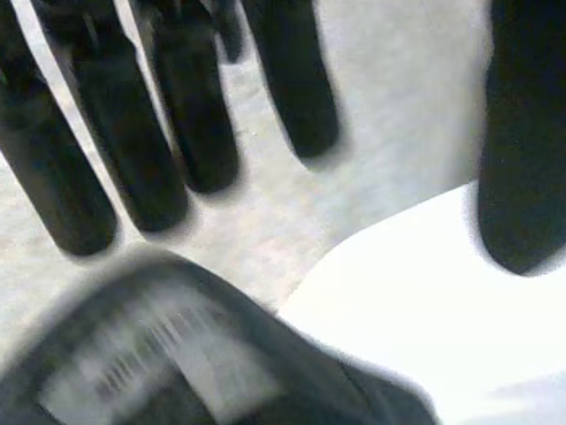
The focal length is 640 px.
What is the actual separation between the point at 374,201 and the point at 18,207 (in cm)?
53.9

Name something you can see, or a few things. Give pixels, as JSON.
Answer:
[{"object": "white label", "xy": [157, 366]}]

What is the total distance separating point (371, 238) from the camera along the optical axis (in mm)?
878

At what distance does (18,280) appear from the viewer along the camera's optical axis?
640 mm

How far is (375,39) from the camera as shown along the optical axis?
3.489 feet

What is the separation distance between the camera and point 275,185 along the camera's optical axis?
0.899 meters

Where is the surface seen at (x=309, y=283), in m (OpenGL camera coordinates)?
(0.035, -0.096, -0.848)

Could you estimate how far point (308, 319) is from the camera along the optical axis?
0.744m

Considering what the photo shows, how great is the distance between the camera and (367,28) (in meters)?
1.059

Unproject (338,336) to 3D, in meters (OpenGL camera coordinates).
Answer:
(0.057, -0.128, -0.646)

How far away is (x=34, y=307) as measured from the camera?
2.103 ft

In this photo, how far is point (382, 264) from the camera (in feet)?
2.503
